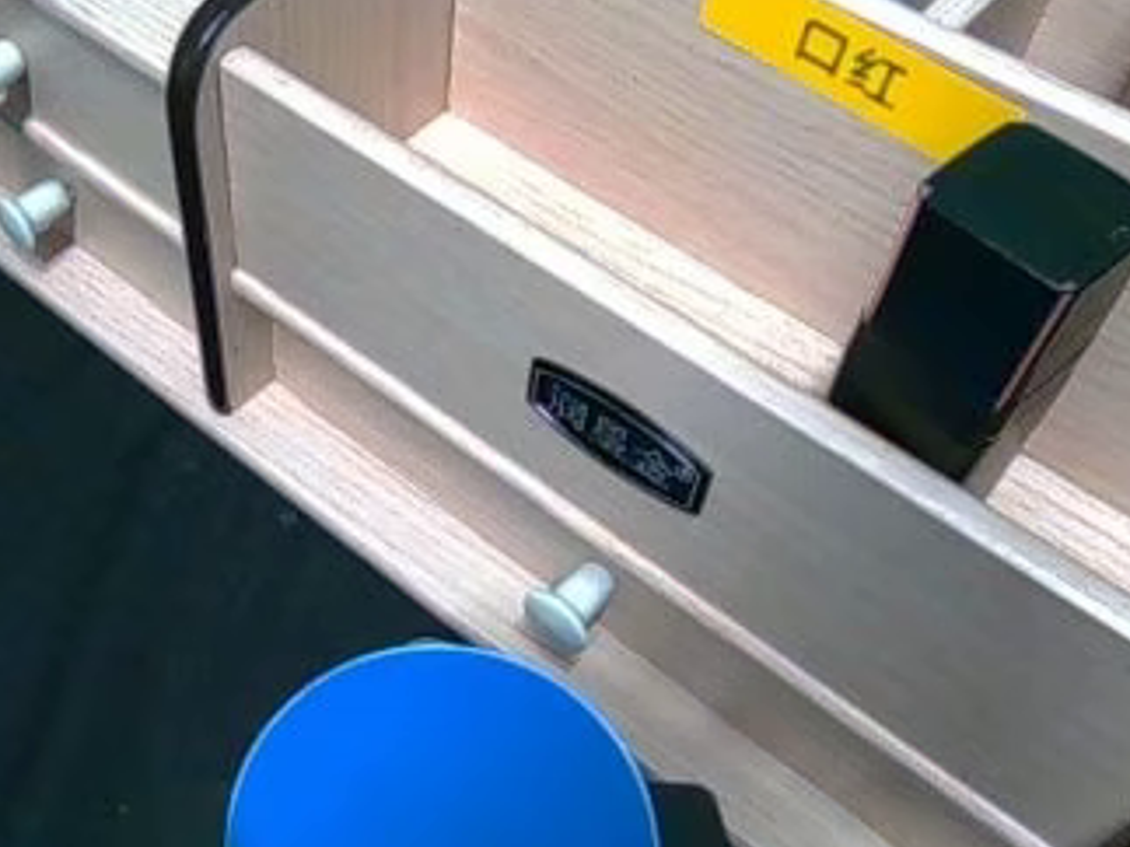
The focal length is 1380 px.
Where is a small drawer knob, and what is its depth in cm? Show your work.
Position in the image: (568, 610)
Endpoints: (538, 632), (613, 594)
Span in the image = sqrt((613 - 538)^2 + (632 - 594)^2) = 84 px
True span ≈ 1.4 cm
Depth = focal length * true span / span in the image = 1380 * 1.4 / 84 = 23.0 cm
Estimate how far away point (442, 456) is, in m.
0.238
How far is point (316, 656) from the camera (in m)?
0.245
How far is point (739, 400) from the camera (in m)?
0.169
